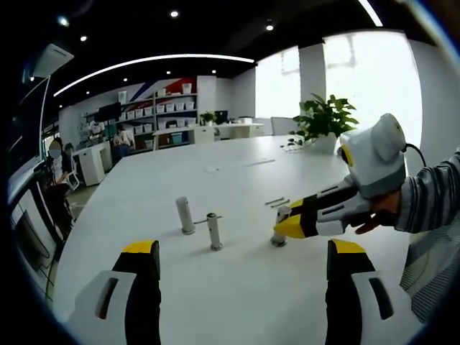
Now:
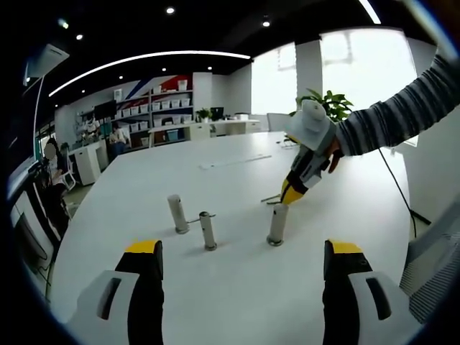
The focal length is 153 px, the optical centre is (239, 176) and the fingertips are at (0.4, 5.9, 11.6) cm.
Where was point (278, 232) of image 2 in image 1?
[282, 233]
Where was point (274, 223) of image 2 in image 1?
[278, 225]
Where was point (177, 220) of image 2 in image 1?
[184, 221]
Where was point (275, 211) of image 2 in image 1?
[279, 213]
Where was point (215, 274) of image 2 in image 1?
[220, 273]
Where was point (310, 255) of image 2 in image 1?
[313, 256]
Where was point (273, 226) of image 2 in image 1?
[277, 228]
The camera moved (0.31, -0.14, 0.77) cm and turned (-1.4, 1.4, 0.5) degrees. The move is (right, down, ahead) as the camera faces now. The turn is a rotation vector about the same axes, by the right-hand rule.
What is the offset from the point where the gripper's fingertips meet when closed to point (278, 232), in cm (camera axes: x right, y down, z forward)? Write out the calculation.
Same point in image 1: (282, 233)
Lens distortion: small
Without the rotation = (282, 233) rotated by (1.4, -1.4, -0.5) degrees = (278, 228)
Shift in y = 228 − 232 = -4 px, too small to triangulate
Depth ≈ 20.0 cm
Right of the camera ≈ 5.6 cm
Down from the camera ≈ 7.9 cm
From the fingertips = (right, down, depth) − fingertips = (5.6, 7.9, 20.0) − (0.4, 5.9, 11.6) = (5.2, 2.0, 8.4) cm
Would the fingertips close on that exact spot? no
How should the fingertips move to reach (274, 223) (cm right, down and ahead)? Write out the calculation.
Same point in image 1: (278, 225)
Lens distortion: small
Without the rotation = (278, 225) rotated by (1.4, -1.4, -0.5) degrees = (274, 220)
Shift in y = 220 − 223 = -3 px, too small to triangulate
Depth ≈ 19.5 cm
Right of the camera ≈ 4.8 cm
Down from the camera ≈ 6.4 cm
From the fingertips = (right, down, depth) − fingertips = (4.8, 6.4, 19.5) − (0.4, 5.9, 11.6) = (4.4, 0.5, 7.9) cm
Would the fingertips close on that exact spot? no
